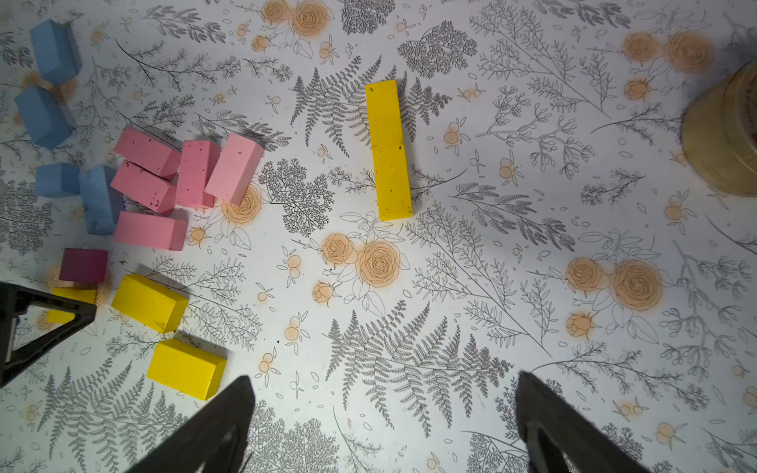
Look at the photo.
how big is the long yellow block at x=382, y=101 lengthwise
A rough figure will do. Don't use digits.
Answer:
Twelve centimetres
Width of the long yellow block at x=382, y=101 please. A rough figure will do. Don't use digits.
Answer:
Three centimetres
